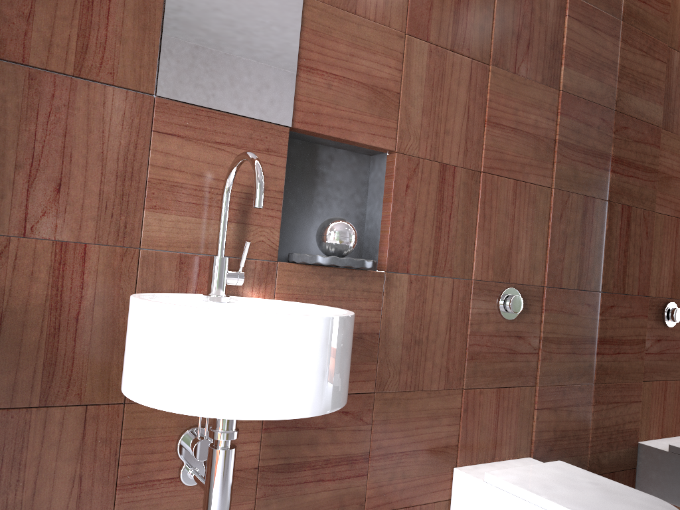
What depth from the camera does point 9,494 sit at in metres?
1.09

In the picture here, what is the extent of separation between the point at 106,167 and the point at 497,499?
1.26 metres

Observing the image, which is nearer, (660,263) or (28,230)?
(28,230)

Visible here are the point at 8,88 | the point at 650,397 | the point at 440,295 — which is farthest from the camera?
the point at 650,397

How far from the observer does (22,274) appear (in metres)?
1.10

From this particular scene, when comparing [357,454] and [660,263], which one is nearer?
[357,454]

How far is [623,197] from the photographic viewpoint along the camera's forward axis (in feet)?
6.57

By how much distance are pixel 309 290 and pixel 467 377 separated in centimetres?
59

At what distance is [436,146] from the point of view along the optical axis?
163cm

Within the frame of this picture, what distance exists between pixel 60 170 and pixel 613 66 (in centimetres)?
182

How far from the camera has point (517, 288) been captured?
1.82 metres

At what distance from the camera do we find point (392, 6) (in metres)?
1.54

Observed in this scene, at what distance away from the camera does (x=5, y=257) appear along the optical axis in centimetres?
108

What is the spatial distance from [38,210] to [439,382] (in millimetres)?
1104

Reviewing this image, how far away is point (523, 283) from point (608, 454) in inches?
26.5

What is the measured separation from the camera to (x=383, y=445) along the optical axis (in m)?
1.56

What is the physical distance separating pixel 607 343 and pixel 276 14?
4.93 feet

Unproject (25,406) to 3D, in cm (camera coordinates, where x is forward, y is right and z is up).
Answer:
(110, -59, -28)

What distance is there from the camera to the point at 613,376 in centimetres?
197

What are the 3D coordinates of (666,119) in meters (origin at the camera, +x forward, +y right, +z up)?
(1.90, 1.05, 0.44)

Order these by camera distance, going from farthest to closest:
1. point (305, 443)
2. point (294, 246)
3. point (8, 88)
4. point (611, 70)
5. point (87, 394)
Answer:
point (611, 70) > point (294, 246) > point (305, 443) > point (87, 394) > point (8, 88)

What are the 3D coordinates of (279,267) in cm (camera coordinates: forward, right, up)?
(138, -14, -3)

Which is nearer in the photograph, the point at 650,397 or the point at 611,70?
the point at 650,397
